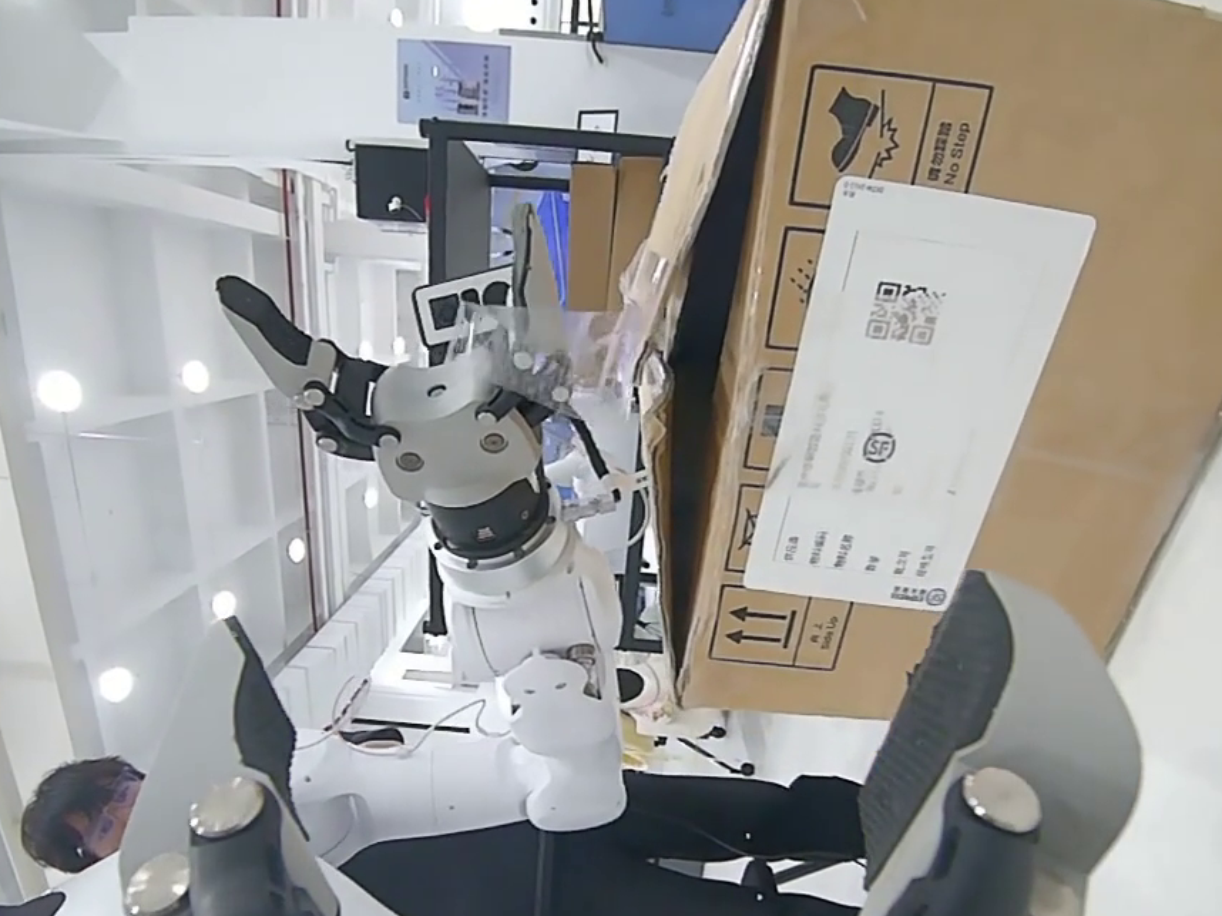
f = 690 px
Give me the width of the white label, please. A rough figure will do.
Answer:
79 millimeters.
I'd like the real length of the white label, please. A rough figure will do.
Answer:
138 millimeters.
